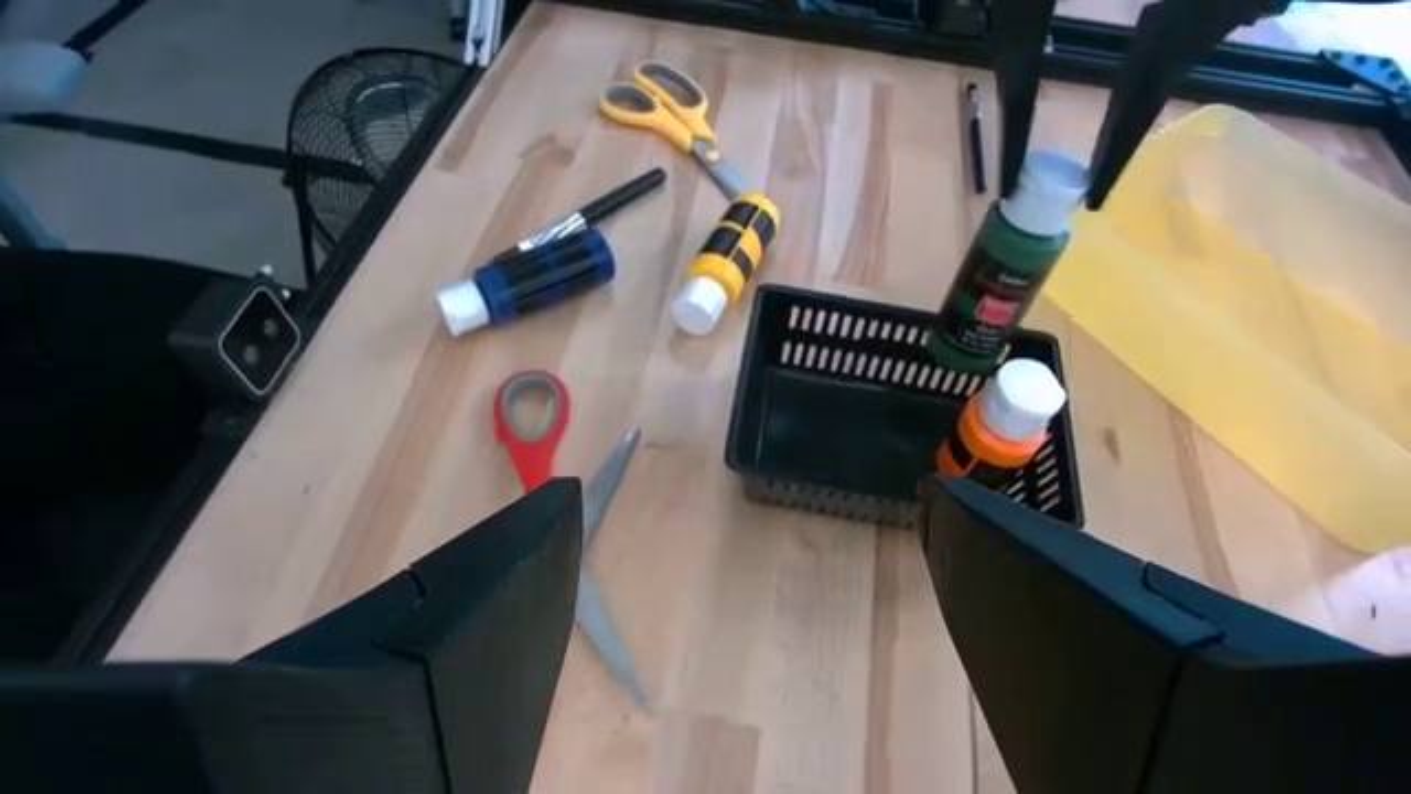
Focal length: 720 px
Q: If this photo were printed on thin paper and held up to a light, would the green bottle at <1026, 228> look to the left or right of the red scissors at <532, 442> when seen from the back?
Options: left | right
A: left
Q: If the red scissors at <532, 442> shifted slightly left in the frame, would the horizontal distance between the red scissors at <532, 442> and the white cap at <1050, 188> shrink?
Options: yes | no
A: no
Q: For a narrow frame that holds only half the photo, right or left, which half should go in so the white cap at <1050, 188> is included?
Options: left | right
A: right
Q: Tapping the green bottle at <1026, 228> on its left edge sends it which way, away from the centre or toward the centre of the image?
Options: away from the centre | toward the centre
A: away from the centre
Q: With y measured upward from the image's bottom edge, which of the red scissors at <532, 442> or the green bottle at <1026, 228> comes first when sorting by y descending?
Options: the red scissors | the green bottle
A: the green bottle
